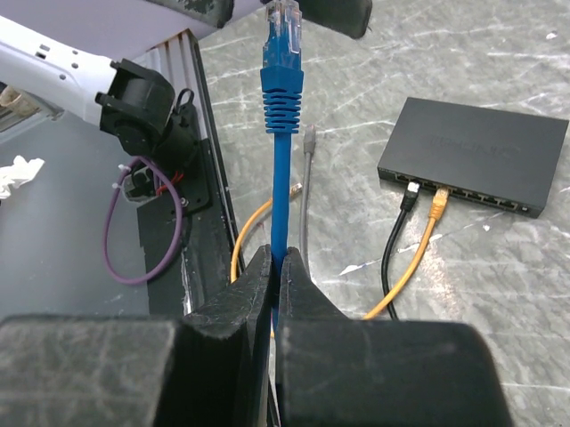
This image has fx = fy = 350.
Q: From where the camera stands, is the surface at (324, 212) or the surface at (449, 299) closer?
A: The surface at (449, 299).
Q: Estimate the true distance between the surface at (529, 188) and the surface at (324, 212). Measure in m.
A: 0.203 m.
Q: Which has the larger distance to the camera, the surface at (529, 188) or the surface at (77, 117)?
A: The surface at (77, 117).
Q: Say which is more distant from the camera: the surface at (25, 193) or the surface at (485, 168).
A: The surface at (25, 193).
